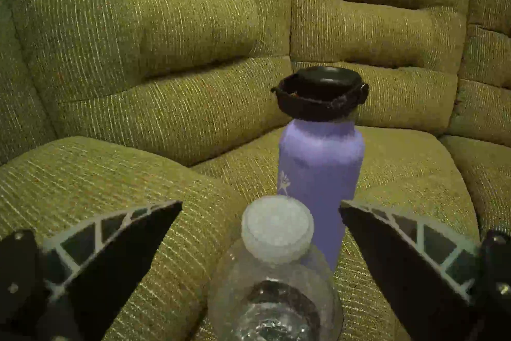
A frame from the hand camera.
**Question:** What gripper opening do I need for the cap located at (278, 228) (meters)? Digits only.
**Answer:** 0.027

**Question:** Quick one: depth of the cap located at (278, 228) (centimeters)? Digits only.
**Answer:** 9.3

